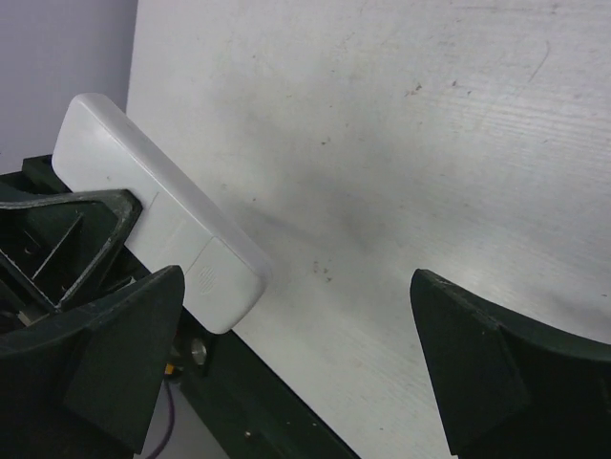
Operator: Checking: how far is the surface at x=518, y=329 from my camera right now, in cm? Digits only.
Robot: 8.5
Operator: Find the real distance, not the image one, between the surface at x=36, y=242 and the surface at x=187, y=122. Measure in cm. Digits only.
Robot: 27.0
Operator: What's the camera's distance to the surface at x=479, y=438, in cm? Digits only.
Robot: 9.3
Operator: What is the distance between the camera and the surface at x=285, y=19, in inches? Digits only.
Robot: 12.6
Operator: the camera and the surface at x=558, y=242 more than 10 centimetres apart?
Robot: yes
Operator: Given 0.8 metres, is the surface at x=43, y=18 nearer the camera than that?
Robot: yes
